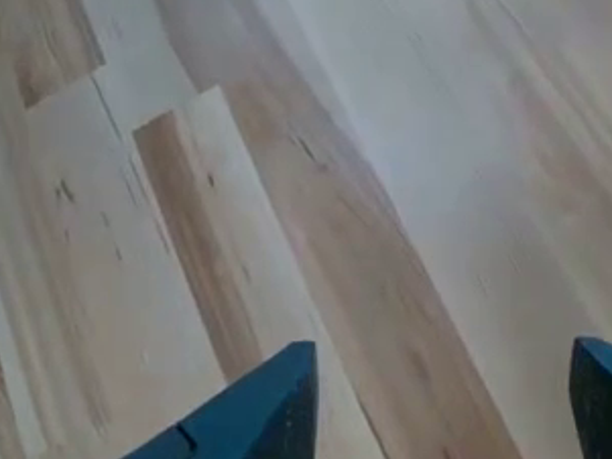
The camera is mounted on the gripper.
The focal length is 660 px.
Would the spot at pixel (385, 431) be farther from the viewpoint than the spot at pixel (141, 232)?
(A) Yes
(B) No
(B)
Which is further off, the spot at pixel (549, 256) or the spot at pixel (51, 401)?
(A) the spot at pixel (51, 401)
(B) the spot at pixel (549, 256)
(A)
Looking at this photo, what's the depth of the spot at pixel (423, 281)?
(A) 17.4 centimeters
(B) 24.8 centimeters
(B)
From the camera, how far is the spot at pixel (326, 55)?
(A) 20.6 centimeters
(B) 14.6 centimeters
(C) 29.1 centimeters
(C)
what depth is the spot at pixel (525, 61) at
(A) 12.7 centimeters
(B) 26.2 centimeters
(B)
